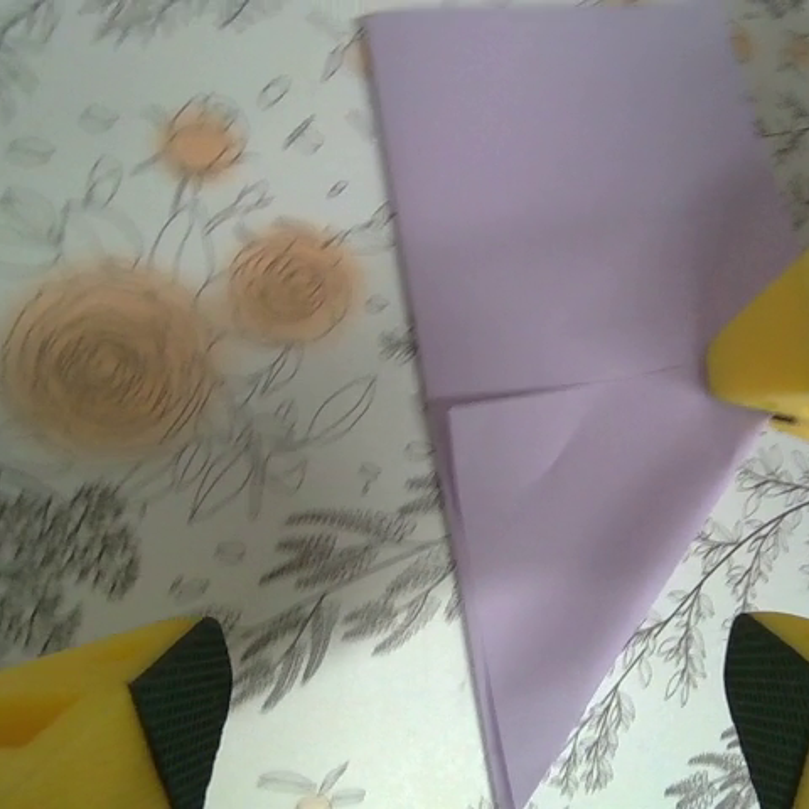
For the TCP to aim directly at the paper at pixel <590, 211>, the required in-plane correction is 0.03 m right and 0.04 m up.
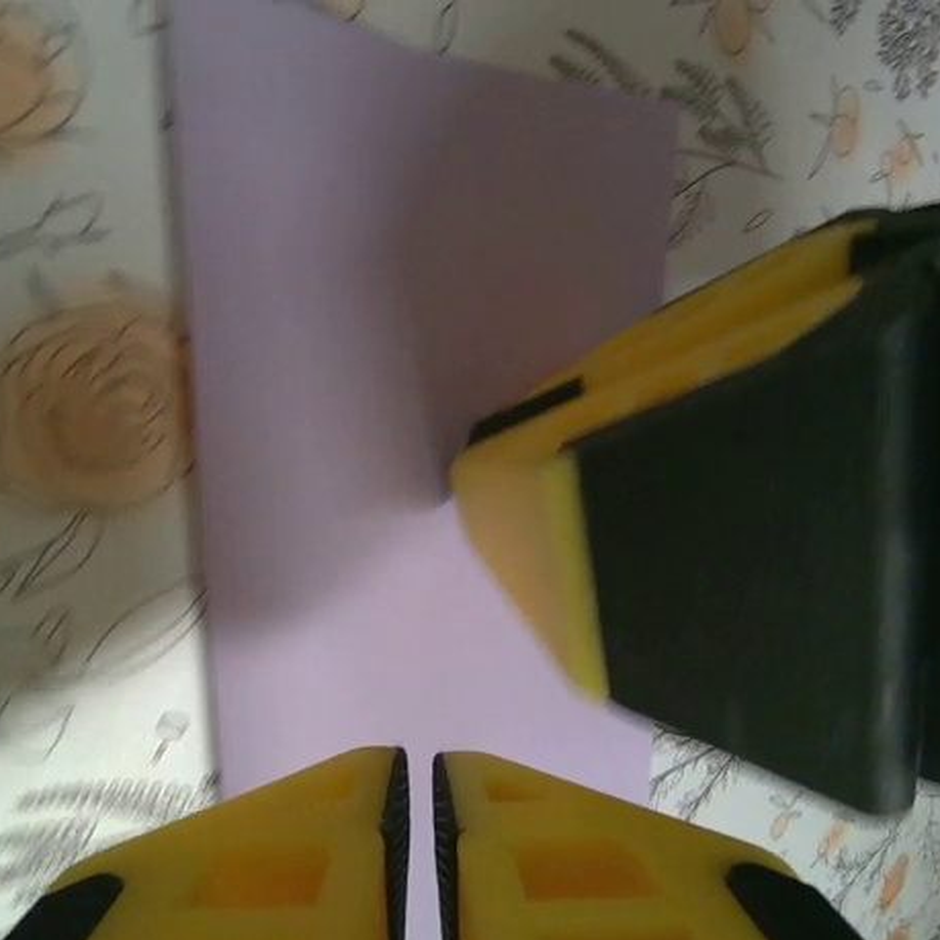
For the TCP to aim directly at the lilac paper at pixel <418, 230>, the required in-plane correction is 0.00 m left and 0.05 m up.
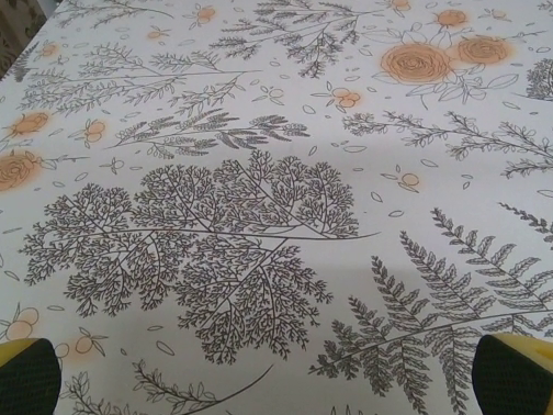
For the TCP to aim directly at the orange flower at pixel <412, 63>, the required in-plane correction is 0.09 m right and 0.03 m up.
